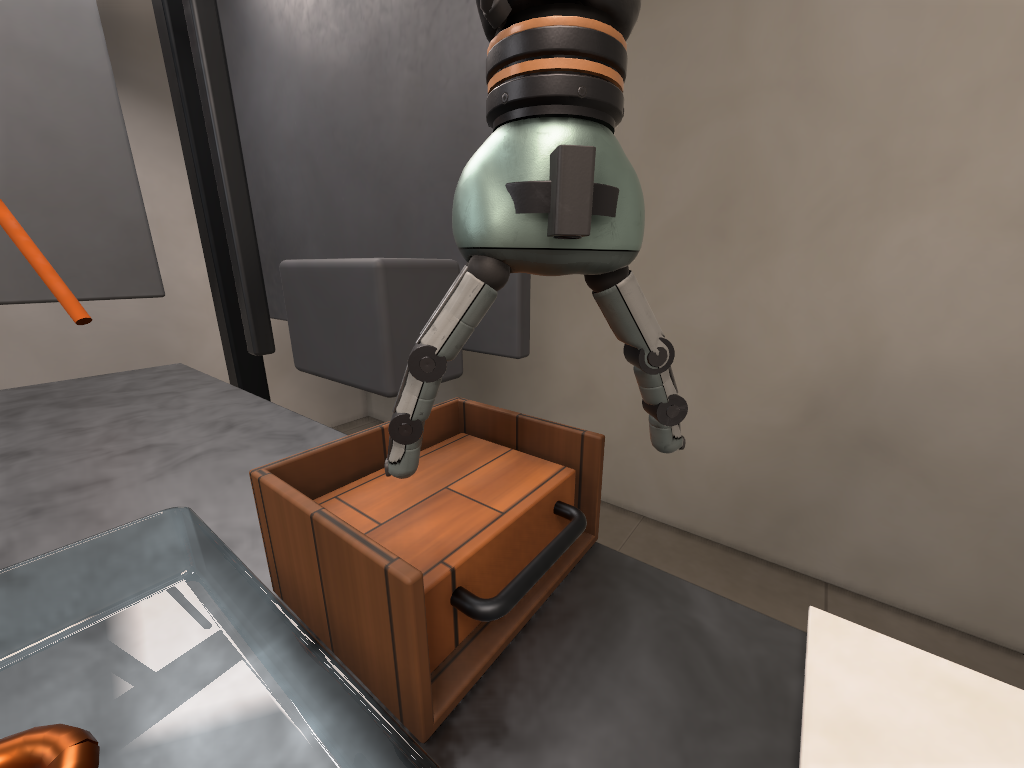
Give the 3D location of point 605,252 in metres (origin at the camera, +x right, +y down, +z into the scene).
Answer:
(0.041, -0.058, 0.178)

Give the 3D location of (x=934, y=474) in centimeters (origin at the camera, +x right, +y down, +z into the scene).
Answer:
(114.2, 24.5, 108.9)

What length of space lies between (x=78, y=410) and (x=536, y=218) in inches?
31.76

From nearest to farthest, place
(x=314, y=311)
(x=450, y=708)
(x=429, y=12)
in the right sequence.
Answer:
(x=450, y=708), (x=314, y=311), (x=429, y=12)

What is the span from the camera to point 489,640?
0.224m

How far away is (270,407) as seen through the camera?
2.036 feet

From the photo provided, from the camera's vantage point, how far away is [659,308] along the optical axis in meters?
1.427

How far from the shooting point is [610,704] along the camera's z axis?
0.200 meters

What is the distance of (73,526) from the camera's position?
33.7cm

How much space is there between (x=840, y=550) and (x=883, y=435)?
0.397m

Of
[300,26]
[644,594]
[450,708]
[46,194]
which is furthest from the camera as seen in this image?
[300,26]

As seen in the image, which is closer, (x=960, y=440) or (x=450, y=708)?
(x=450, y=708)

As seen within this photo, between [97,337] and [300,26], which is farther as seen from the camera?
[97,337]

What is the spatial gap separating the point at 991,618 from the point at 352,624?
67.35 inches

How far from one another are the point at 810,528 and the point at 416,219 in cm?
151.8

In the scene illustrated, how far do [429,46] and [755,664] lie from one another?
1156 mm

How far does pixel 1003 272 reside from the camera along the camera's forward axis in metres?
0.939

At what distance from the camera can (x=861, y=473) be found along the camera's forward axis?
118.5 centimetres

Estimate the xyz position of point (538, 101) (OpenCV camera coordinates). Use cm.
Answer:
(1.0, -10.8, 15.4)

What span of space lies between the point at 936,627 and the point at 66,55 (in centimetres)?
274.0

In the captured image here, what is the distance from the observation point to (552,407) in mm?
1805

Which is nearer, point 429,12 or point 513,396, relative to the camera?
point 429,12

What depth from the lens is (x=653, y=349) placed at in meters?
0.206
